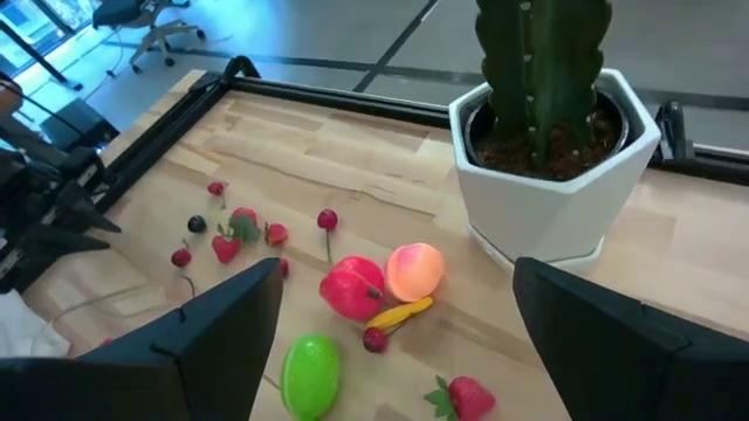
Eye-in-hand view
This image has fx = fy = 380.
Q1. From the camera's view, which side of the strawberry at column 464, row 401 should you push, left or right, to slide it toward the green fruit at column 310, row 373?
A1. right

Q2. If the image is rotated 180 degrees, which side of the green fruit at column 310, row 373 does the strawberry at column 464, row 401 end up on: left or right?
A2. left

